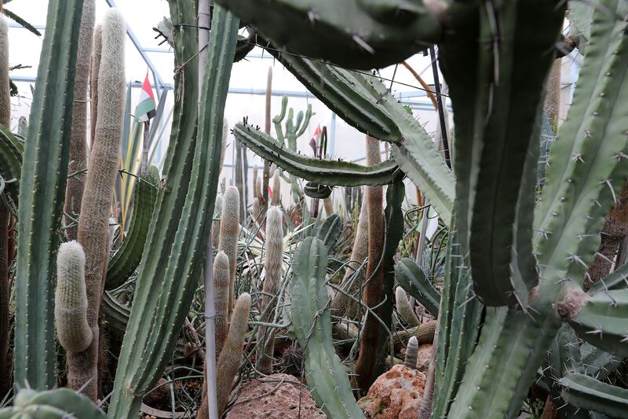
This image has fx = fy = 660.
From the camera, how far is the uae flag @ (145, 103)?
2.714 meters
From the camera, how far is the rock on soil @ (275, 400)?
1.878 meters
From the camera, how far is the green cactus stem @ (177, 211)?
1.419 meters
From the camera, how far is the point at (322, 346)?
1.530 meters
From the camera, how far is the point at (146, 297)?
1.408 meters
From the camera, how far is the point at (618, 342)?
1.084 meters
